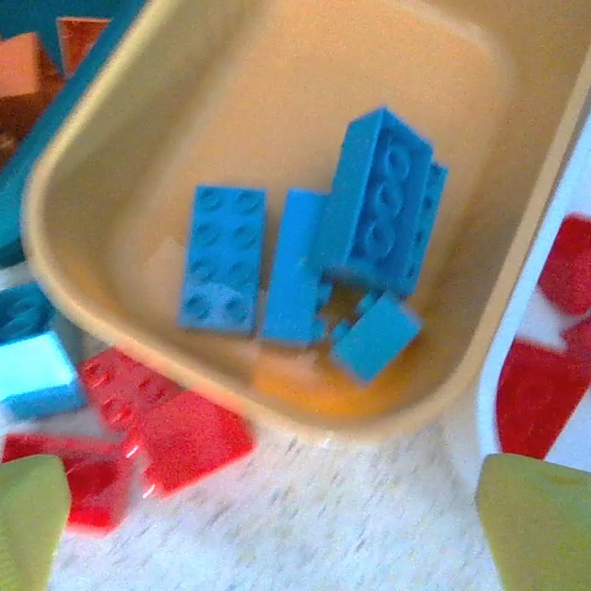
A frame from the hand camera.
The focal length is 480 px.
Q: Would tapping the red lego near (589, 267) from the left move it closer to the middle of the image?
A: no
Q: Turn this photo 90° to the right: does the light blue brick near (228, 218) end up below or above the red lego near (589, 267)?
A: above
